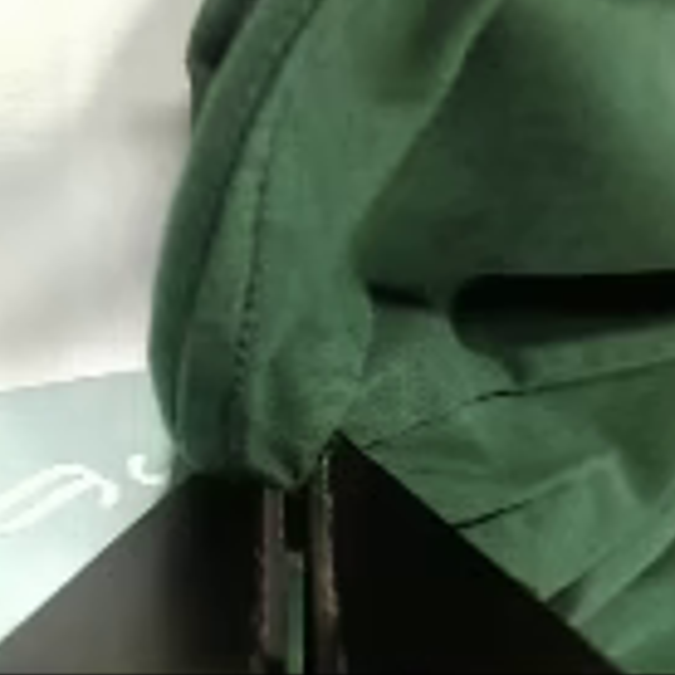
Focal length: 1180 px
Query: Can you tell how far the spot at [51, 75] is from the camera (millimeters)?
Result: Roughly 183 mm from the viewpoint.
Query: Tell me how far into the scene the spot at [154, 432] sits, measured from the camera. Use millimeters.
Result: 208 mm, roughly.
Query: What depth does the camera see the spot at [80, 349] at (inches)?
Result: Close to 7.7 in.
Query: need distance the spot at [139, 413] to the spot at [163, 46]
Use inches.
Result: About 2.5 in, straight-line.
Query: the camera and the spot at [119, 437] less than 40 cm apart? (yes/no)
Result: yes
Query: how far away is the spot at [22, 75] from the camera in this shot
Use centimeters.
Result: 18.0 cm or so.
